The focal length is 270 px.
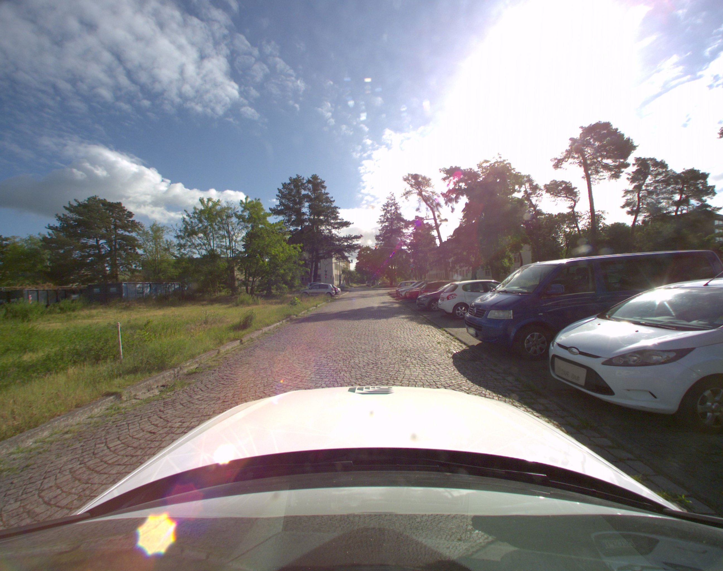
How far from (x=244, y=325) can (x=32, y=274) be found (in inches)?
2772

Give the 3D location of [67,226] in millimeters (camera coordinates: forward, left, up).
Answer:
(45505, 50357, 9548)

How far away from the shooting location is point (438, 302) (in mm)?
11622

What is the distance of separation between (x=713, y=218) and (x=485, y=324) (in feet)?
192

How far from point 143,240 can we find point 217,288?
3398 cm

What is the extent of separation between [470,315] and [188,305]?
20.9 metres

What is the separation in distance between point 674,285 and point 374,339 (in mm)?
5391

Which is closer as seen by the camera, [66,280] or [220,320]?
[220,320]

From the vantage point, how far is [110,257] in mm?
47991

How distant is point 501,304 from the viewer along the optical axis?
5.33 metres

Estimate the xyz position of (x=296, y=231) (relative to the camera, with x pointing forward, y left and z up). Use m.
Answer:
(45.52, 11.81, 8.75)

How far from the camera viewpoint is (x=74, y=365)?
4.77 meters

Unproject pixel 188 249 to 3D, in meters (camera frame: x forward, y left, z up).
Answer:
(25.03, 16.43, 3.13)

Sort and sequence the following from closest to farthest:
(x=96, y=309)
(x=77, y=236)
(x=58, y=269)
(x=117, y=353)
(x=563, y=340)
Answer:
(x=563, y=340) < (x=117, y=353) < (x=96, y=309) < (x=58, y=269) < (x=77, y=236)

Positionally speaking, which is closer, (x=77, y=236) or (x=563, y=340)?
(x=563, y=340)

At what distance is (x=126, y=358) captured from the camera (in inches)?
205

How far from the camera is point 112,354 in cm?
531

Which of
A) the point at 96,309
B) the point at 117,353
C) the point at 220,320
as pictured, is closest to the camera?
the point at 117,353

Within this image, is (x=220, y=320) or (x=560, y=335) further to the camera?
(x=220, y=320)

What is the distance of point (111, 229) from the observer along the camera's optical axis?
53.8 metres

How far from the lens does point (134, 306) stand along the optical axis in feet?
59.6

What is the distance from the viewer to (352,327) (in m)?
8.98

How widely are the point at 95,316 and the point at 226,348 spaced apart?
42.9 ft
